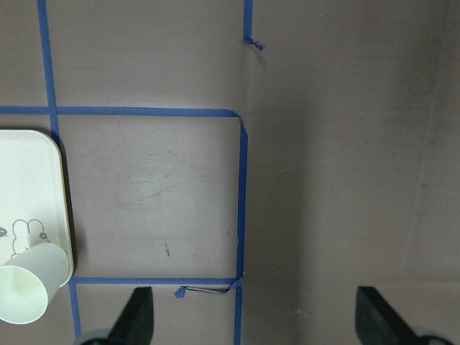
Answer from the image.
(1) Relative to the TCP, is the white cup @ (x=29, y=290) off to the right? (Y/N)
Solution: N
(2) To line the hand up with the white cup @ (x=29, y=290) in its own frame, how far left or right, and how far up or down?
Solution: 28.1 cm left, 12.8 cm down
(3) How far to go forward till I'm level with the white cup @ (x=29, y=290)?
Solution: 26.3 cm
